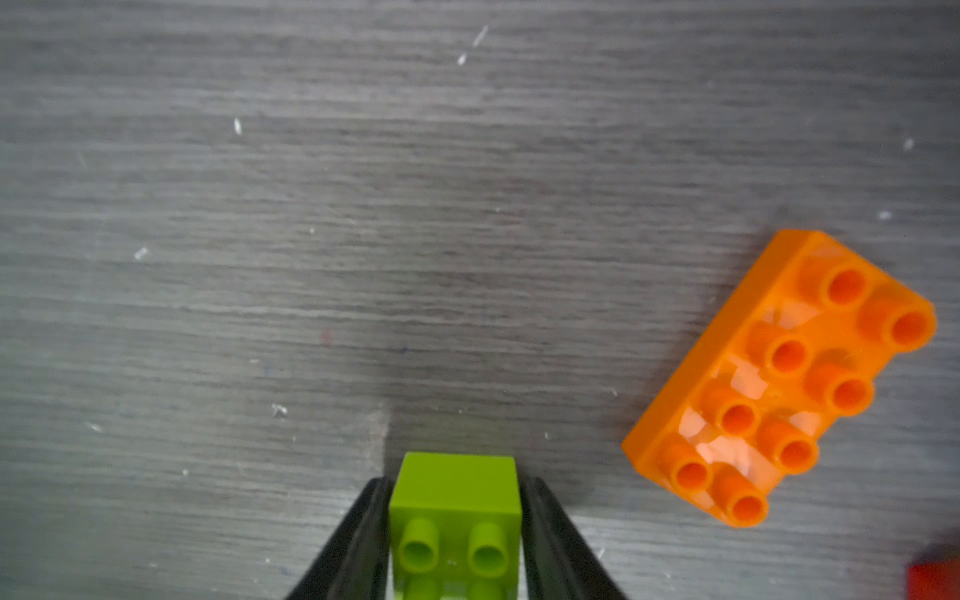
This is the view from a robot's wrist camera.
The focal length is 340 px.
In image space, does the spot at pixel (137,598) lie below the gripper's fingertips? Yes.
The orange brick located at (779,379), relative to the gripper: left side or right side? Right.
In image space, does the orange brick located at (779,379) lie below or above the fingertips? Above.
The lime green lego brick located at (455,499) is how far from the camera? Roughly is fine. 8cm.
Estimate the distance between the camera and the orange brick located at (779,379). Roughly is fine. 8cm.
